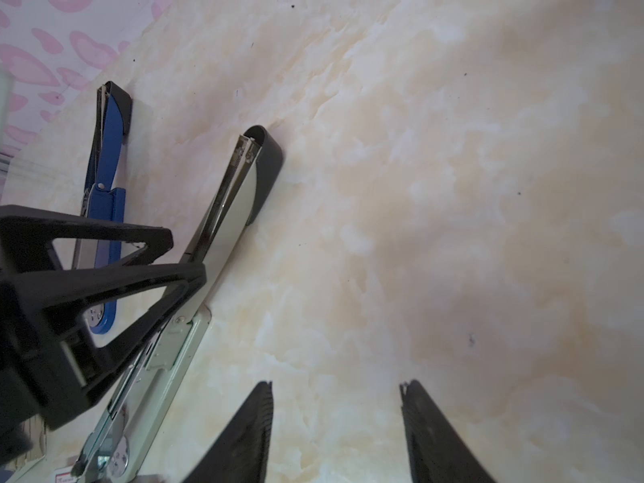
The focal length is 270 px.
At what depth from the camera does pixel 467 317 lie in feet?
0.43

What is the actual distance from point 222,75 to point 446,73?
223 millimetres

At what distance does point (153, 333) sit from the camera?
156 mm

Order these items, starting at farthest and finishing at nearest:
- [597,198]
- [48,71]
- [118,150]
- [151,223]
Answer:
[48,71], [118,150], [151,223], [597,198]

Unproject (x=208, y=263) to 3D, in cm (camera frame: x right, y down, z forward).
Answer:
(-8.3, 1.5, 20.4)

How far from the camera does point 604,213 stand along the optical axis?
0.11m

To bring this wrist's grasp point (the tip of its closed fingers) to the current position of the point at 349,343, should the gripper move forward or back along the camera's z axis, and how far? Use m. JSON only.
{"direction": "forward", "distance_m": 0.065}

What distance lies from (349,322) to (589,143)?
0.15 m

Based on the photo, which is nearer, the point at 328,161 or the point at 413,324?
the point at 413,324

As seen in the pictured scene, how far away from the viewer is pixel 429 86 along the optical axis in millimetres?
166

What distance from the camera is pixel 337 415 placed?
0.507ft

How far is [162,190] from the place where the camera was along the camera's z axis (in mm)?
294

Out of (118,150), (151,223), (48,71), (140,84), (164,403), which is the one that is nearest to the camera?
(164,403)

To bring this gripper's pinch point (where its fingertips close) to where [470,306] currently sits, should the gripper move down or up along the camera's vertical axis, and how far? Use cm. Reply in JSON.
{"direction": "up", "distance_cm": 2.0}

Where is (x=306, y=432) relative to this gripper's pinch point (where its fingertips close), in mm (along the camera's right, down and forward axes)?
(-13, 56, 68)

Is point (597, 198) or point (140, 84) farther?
point (140, 84)

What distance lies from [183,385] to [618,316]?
27.0cm

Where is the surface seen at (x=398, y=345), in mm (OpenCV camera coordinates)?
(42, 53, 145)

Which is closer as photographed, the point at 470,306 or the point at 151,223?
the point at 470,306

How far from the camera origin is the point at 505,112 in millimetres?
141

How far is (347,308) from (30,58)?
65.3 centimetres

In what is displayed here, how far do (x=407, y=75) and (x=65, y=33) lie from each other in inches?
21.86

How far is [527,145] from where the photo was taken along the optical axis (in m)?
0.13

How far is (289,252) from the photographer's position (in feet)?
0.64

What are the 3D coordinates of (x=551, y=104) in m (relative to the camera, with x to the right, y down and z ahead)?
(0.117, -0.065, 0.131)

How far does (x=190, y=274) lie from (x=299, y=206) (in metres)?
0.08

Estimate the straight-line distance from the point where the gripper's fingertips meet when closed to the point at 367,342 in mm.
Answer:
64
